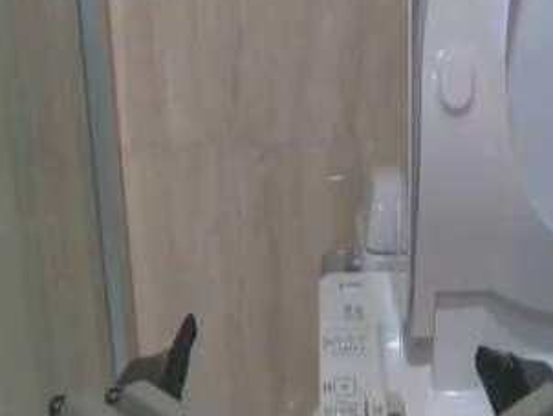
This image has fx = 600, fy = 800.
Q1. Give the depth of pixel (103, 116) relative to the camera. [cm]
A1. Roughly 93.9 centimetres.

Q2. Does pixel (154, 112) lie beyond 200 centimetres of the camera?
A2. No.

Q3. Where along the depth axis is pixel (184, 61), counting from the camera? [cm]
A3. Roughly 91.8 centimetres.

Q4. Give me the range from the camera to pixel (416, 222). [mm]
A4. Roughly 570 millimetres.

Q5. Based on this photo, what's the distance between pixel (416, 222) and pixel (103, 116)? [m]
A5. Roughly 0.559 metres.

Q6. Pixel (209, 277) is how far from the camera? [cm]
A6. Roughly 98.7 centimetres.

